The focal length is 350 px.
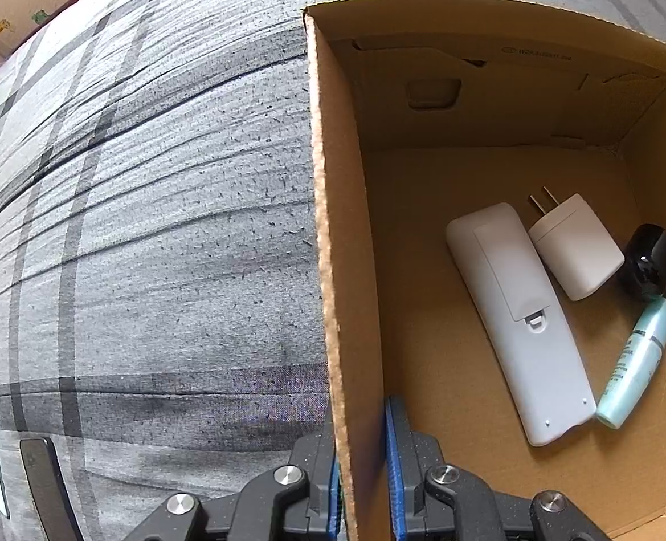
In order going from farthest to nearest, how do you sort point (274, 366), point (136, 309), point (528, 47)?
point (136, 309) > point (274, 366) > point (528, 47)

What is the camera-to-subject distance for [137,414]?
8.42 inches

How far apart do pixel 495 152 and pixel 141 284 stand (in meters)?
0.267

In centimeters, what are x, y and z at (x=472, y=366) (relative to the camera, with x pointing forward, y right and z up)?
(17.4, 7.5, -5.1)

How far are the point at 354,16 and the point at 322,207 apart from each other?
95 millimetres

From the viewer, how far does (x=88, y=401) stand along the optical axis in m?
0.225

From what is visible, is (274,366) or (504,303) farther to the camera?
(274,366)

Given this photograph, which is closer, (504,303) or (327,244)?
(327,244)

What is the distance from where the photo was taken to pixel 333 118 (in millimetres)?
110

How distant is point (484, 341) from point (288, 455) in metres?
0.132

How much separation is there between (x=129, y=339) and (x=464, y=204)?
25.1cm

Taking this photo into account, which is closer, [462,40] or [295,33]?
[462,40]

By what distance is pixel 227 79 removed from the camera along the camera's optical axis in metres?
0.272

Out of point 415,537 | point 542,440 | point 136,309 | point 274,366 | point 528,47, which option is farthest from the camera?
point 136,309

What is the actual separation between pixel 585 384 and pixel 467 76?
0.175 m

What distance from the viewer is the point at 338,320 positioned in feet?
0.274

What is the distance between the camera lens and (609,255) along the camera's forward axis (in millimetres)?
150

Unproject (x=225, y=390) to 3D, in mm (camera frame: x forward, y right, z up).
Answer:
(204, -69, -73)

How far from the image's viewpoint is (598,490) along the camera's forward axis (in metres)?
0.137

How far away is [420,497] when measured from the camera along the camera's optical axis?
0.217 feet

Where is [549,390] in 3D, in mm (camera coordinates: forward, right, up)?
(148, 112, -59)

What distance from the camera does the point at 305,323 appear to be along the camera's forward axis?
0.204m

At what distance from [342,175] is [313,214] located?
11.2cm
